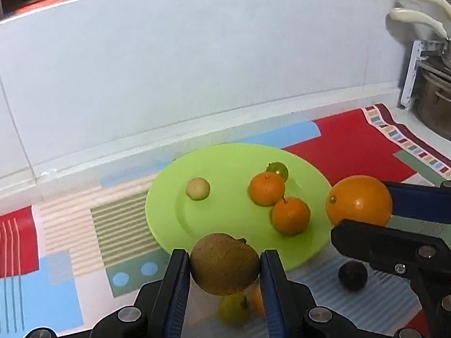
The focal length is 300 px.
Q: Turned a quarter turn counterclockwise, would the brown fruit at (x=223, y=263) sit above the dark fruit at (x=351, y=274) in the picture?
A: no
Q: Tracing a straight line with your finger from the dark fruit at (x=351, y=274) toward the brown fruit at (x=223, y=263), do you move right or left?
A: left
